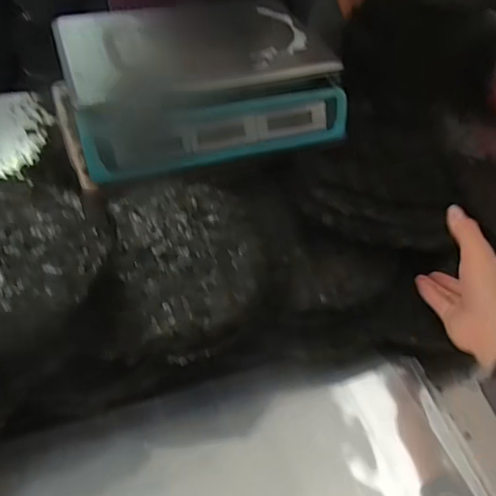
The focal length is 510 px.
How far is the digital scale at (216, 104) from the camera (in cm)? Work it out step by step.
Opposite edges: (55, 102), (337, 59)
Actual span: about 37.2 cm
Apparent span = sqrt((337 - 55)^2 + (102 - 59)^2) = 285 px
Distance = focal length * actual span / apparent span = 510 * 37.2 / 285 = 66.6 cm
